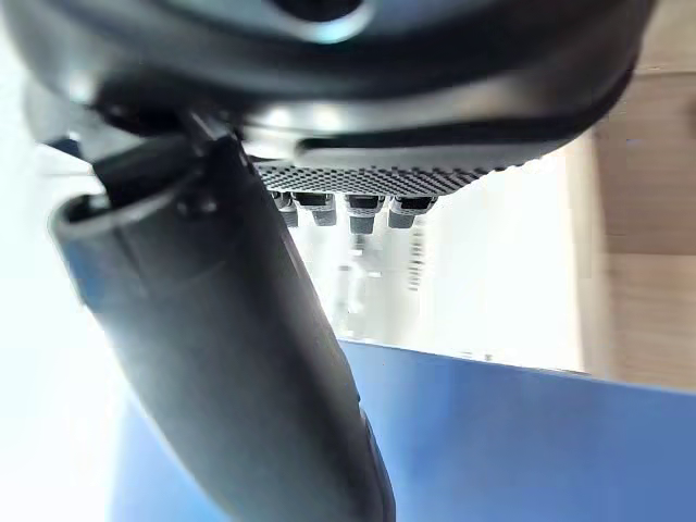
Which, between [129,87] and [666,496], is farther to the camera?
[666,496]

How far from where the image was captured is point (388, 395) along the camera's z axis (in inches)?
5.67

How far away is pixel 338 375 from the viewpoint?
0.07 metres

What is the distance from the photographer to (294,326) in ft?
0.20

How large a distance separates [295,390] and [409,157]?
1.88 inches

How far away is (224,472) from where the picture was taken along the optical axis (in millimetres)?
61

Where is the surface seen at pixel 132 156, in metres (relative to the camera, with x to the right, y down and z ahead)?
(-0.032, -0.015, 0.047)

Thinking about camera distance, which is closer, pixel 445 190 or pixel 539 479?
pixel 445 190

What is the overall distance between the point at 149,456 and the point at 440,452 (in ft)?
0.46

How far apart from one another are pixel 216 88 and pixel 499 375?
14.0 centimetres

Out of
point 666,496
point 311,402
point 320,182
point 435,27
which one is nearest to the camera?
point 435,27

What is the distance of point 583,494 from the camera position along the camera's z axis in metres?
0.11

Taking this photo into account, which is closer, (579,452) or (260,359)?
(260,359)

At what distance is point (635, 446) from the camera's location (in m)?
0.12

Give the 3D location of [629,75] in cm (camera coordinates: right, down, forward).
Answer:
(4.4, -3.0, 5.2)

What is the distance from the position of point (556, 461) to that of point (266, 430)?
0.12 meters

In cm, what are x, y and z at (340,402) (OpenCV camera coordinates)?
(-0.3, 3.0, 7.1)

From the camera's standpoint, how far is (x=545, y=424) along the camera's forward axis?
126 millimetres

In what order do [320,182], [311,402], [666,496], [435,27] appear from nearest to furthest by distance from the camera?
[435,27]
[311,402]
[320,182]
[666,496]

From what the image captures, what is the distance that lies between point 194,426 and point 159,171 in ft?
0.14

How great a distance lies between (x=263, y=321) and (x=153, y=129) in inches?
1.29

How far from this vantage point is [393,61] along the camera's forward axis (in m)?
0.04

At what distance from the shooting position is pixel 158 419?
56mm
